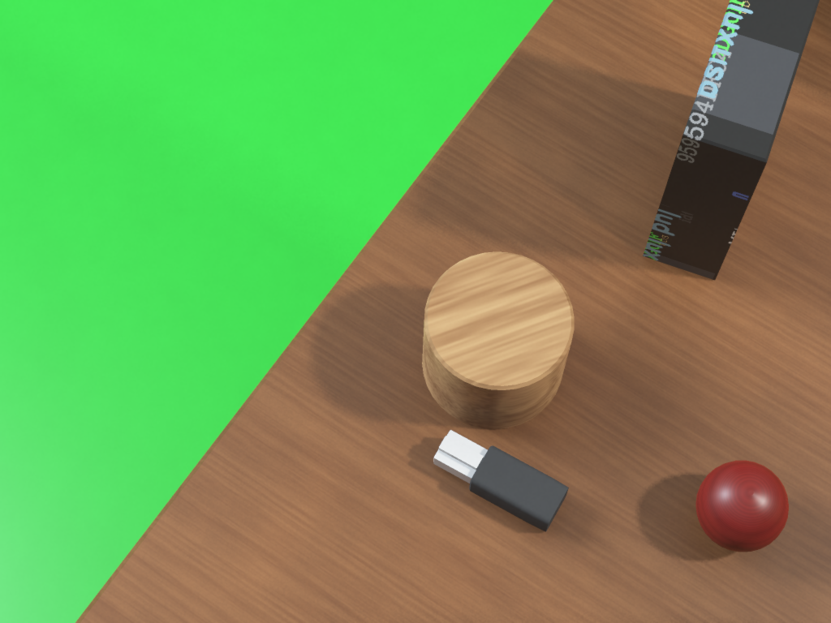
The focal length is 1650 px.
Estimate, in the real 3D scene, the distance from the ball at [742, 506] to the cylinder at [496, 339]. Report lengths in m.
0.097 m.
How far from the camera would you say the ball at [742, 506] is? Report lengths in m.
0.537 m.
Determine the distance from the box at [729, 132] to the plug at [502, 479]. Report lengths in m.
0.138 m.
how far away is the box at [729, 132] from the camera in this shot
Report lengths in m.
0.521 m.
